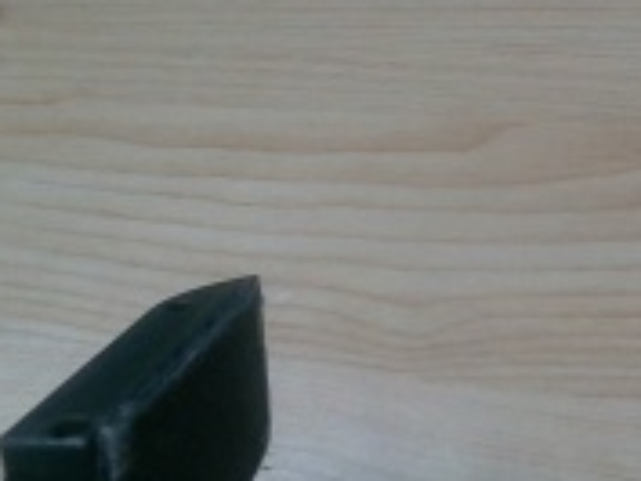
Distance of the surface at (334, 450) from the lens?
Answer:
Depth: 14.4 cm.
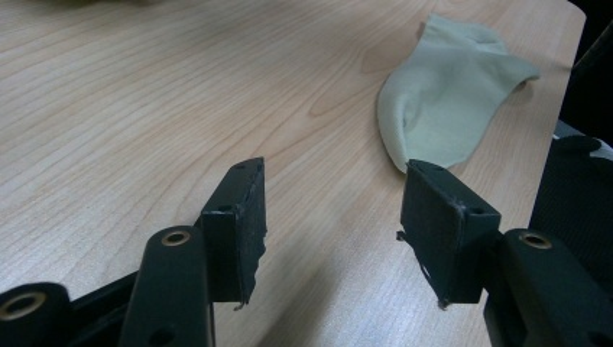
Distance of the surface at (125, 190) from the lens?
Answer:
Depth: 12.1 cm.
